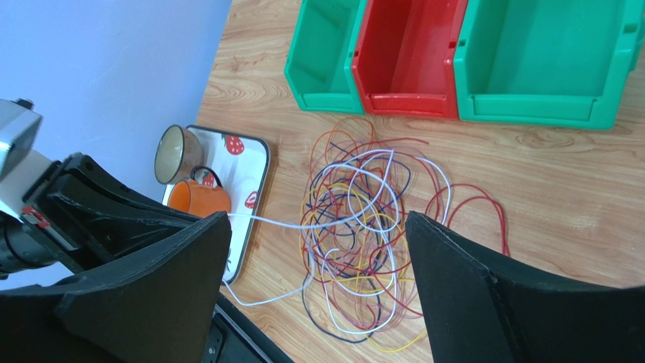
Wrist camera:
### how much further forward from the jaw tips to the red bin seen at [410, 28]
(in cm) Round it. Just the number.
34

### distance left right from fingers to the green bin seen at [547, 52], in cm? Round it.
right by 22

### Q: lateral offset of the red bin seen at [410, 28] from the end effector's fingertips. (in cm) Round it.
right by 12

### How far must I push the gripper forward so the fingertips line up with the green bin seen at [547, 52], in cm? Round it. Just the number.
22

